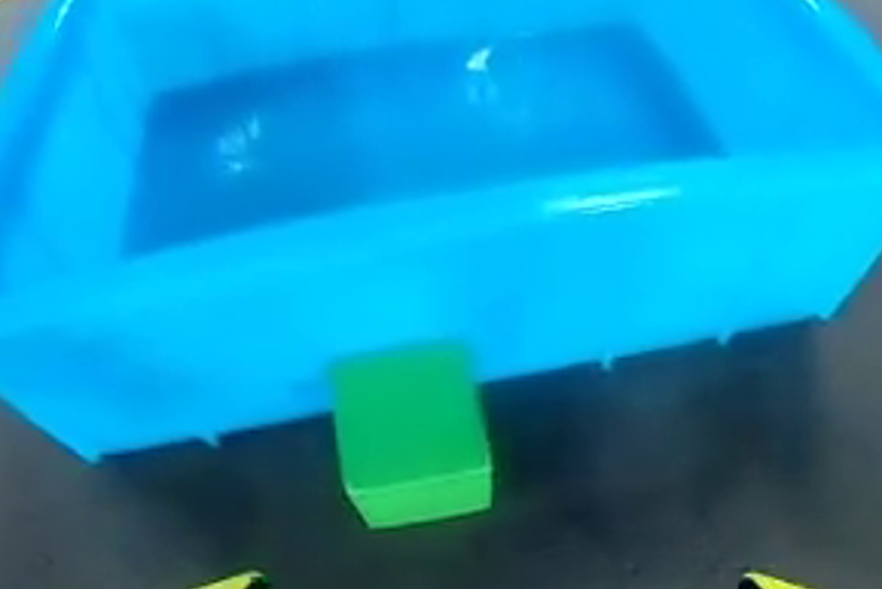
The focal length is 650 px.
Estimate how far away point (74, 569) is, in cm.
13.0
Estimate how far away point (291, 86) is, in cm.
21.5
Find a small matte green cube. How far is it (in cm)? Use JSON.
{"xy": [413, 434], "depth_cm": 12.5}
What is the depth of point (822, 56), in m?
0.149
